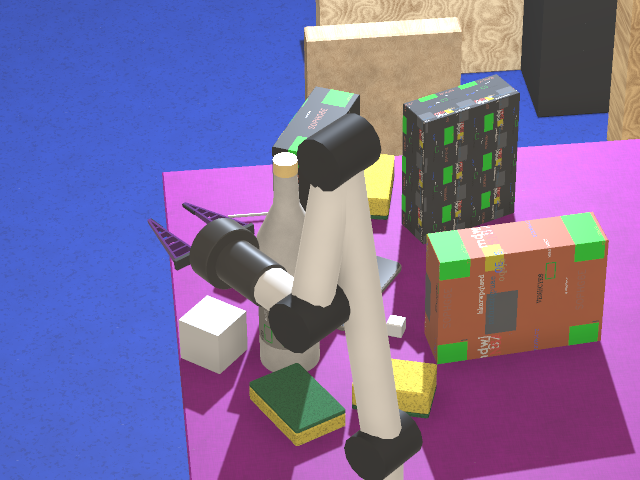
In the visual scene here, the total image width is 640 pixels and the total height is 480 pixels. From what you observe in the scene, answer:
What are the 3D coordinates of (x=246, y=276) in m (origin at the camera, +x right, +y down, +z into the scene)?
(-0.080, 0.040, 2.387)

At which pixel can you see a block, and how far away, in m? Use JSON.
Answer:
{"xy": [396, 326], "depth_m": 2.811}

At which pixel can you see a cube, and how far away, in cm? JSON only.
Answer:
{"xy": [213, 334], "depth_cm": 273.3}

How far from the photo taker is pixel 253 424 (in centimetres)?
268.6

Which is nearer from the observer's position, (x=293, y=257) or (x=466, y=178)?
(x=293, y=257)

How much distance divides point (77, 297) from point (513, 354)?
5.782ft

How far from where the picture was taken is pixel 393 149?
455.3cm

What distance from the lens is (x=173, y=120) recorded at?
492.6 centimetres

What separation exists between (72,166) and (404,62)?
815 millimetres

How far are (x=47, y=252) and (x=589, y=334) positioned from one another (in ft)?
6.38

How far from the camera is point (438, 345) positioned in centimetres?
275.8

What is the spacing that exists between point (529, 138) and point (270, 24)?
776mm

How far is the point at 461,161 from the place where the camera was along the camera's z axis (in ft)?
9.65

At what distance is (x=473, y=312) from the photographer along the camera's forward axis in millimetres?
2739

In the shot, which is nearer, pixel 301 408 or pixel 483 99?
pixel 301 408

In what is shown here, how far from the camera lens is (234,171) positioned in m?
3.14

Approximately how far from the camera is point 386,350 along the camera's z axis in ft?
7.82

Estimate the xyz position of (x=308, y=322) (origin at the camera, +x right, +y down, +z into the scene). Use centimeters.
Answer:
(-1.2, 8.7, 230.6)

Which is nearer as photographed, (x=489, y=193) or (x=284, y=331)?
(x=284, y=331)
